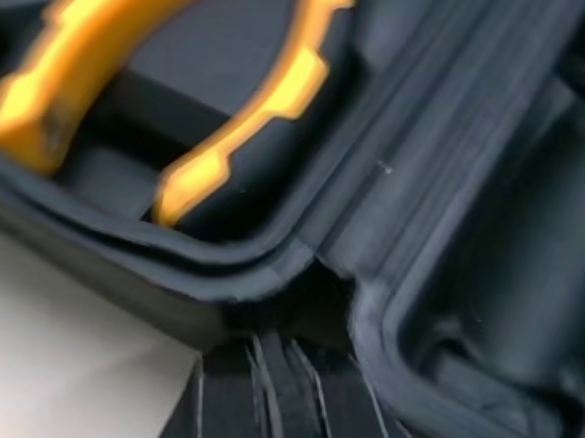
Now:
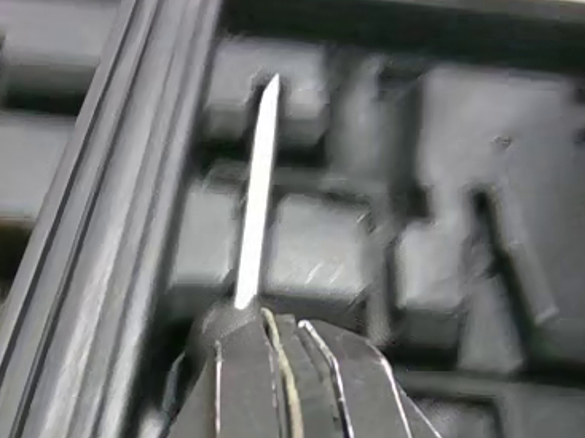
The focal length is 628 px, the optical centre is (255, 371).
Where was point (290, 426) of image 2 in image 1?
moved
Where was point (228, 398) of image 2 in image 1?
moved
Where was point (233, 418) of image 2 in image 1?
moved
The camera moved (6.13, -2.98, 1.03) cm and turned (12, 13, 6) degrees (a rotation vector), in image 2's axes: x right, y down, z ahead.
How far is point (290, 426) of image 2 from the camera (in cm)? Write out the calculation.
Match in image 1: it moved, so can't triangulate
Depth ≈ 6.4 cm
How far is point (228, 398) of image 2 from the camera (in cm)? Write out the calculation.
Match in image 1: it moved, so can't triangulate
Depth ≈ 6.7 cm
